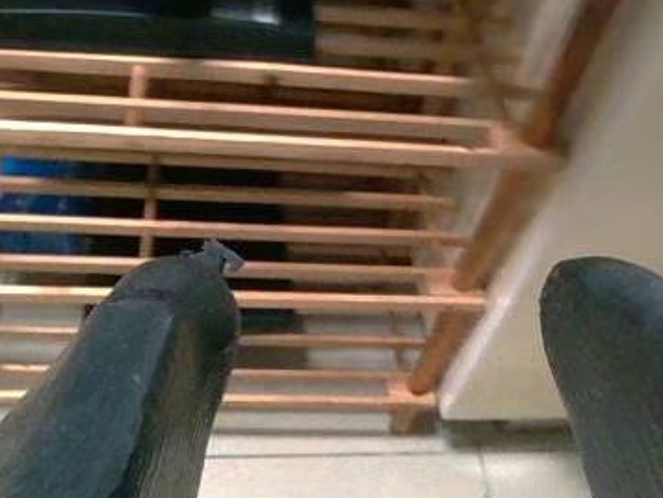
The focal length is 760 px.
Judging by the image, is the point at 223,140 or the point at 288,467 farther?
the point at 288,467

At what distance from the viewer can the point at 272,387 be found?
0.879m

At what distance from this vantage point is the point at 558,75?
511 mm

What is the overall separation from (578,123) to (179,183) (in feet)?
1.315

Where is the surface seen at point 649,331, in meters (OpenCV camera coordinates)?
(0.032, 0.008, 0.075)

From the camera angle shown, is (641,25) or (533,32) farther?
(533,32)

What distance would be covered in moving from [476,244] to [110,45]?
0.347 meters

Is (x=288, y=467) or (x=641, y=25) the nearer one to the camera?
(x=641, y=25)

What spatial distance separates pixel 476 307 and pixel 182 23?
0.377 meters

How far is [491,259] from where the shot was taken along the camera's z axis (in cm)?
66.4

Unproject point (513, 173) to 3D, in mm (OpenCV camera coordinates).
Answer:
(140, -59, 577)

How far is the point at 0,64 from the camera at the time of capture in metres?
0.520

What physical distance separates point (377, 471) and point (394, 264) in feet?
0.760

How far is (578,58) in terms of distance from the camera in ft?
1.608

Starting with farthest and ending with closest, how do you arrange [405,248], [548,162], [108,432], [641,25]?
[405,248] > [548,162] > [641,25] > [108,432]

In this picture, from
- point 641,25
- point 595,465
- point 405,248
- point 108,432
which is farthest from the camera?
point 405,248

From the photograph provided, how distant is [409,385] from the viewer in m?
0.860

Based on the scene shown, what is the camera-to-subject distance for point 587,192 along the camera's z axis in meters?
0.538

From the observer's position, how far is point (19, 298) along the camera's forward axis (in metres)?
0.711

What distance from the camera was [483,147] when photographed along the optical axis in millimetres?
544

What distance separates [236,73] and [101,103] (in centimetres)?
9.7

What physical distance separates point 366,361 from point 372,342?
1.06 inches

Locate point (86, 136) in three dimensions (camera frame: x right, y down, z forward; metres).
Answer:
(-0.160, -0.074, 0.484)
